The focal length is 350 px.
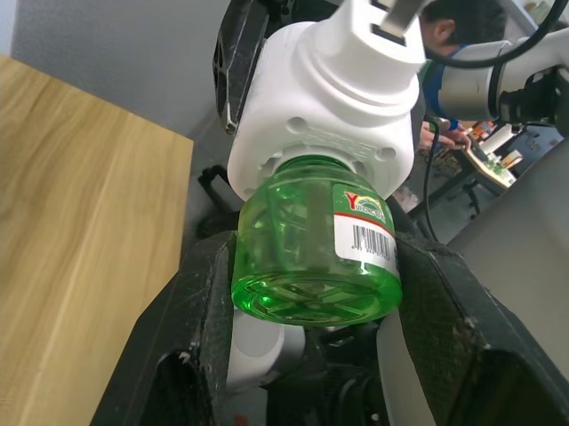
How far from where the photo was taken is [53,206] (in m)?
0.329

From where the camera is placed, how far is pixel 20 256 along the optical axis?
28.0 cm

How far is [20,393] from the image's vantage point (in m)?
0.227

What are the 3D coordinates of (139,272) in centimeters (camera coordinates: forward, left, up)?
(33.1, 13.6, -5.8)

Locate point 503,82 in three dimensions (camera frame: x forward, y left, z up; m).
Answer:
(0.285, -0.181, 0.107)

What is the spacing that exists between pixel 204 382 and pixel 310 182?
0.159 ft

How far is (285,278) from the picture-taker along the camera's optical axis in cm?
7.6

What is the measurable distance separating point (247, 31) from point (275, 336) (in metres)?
0.347

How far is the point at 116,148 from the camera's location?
0.426 meters

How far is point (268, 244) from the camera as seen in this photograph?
80mm

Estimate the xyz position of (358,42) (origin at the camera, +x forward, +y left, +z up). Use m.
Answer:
(0.075, -0.016, 0.036)

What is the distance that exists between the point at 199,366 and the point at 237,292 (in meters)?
0.027

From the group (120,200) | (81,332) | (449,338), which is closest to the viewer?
(449,338)

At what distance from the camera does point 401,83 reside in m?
0.083

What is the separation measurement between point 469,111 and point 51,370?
39.6cm

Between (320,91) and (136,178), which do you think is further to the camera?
(136,178)

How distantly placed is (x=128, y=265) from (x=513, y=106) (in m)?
0.365

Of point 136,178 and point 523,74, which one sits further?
point 136,178

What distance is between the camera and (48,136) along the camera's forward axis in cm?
38.2

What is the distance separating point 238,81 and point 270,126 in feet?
0.082

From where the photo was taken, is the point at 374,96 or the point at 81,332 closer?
the point at 374,96

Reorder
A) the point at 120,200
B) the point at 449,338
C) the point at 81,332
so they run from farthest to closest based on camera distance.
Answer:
the point at 120,200 → the point at 81,332 → the point at 449,338

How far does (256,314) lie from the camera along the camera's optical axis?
104 mm
